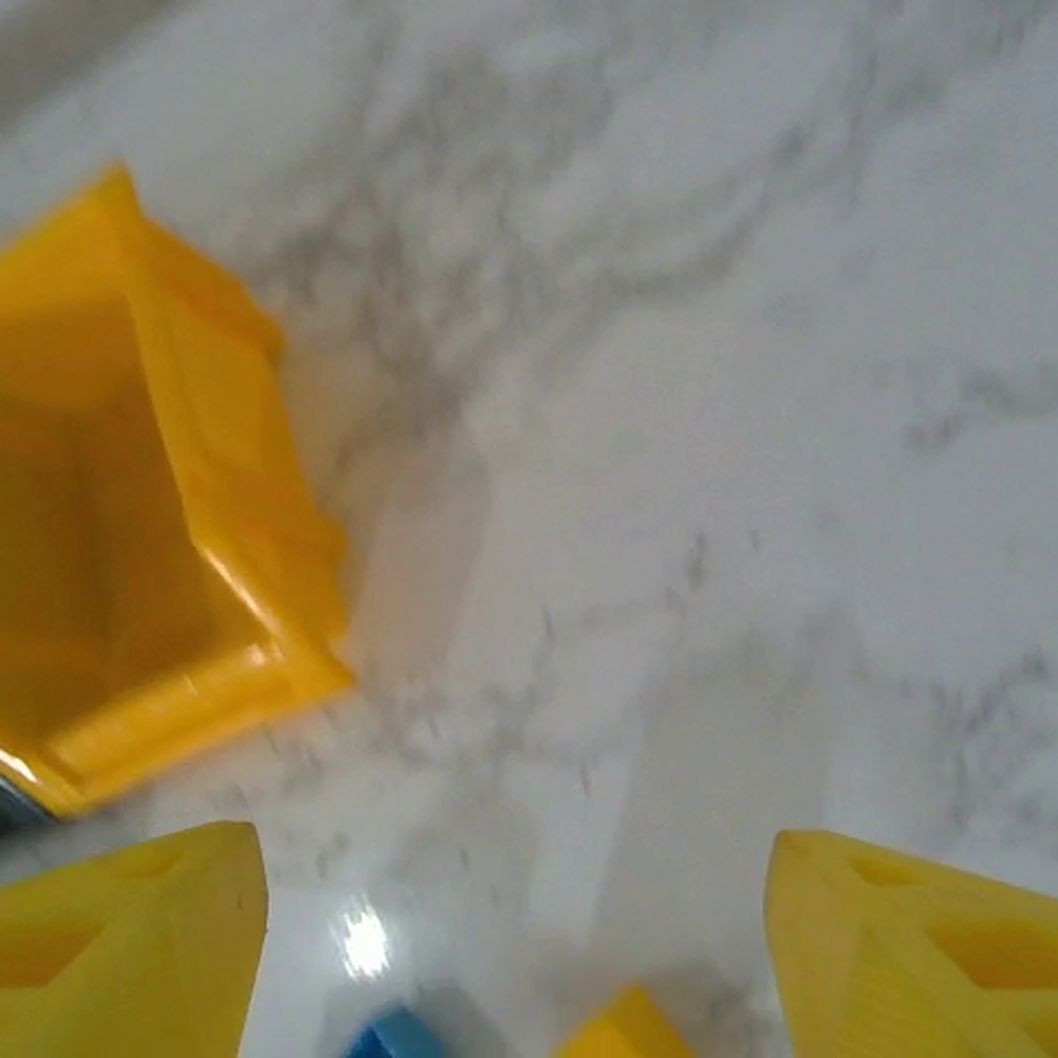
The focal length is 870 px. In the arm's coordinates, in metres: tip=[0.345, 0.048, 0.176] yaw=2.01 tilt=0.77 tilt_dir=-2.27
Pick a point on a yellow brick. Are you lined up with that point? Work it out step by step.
Yellow brick: at (633, 1026)
Spot straight below the gripper: (743, 807)
Gap right in the image ≈ -0.027 m
Gap up in the image ≈ -0.053 m
Image right, in the arm's axes = (cos(yaw), sin(yaw)) = (cos(2.01), sin(2.01)) = (-0.425, 0.905)
Image up, in the arm's axes = (-sin(yaw), cos(yaw)) = (-0.905, -0.425)
Move = gap right · image right + gap up · image up = -0.027 · (-0.425, 0.905) + (-0.053) · (-0.905, -0.425) = (0.059, -0.002) m
Target = tip + move = (0.345, 0.048) + (0.059, -0.002) = (0.404, 0.046) m
Length of the move = √(0.059² + (-0.002)²) = 0.059 m
Lined up (within 0.02 m)? 0.059 ≥ 0.02, so no
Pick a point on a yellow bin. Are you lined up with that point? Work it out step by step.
Yellow bin: at (236, 419)
Spot straight below the gripper: (743, 807)
Gap right in the image ≈ -0.146 m
Gap up in the image ≈ 0.118 m
Image right, in the arm's axes = (cos(yaw), sin(yaw)) = (cos(2.01), sin(2.01)) = (-0.425, 0.905)
Image up, in the arm's axes = (-sin(yaw), cos(yaw)) = (-0.905, -0.425)
Move = gap right · image right + gap up · image up = -0.146 · (-0.425, 0.905) + 0.118 · (-0.905, -0.425) = (-0.045, -0.182) m
Target = tip + move = (0.345, 0.048) + (-0.045, -0.182) = (0.300, -0.134) m
Length of the move = √((-0.045)² + (-0.182)²) = 0.187 m
Lined up (within 0.02 m)? 0.187 ≥ 0.02, so no
